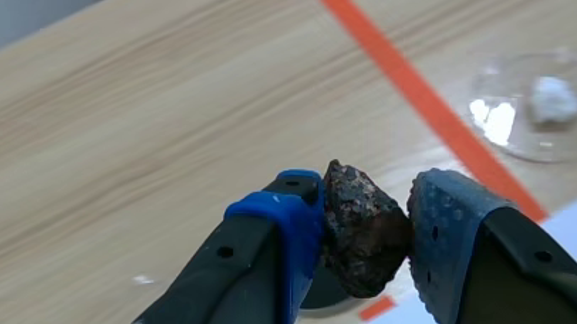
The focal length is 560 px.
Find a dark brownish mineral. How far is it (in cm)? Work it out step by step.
Position in the image: (367, 229)
Opposite edges: (326, 229), (411, 229)
Size in the image = 411 - 326 = 85 px
True size ≈ 2.0 cm
Distance from the camera = focal length * true size / size in the image = 560 * 2.0 / 85 = 13.2 cm
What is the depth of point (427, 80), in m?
0.380
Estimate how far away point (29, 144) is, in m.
0.415
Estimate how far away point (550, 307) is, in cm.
8.7
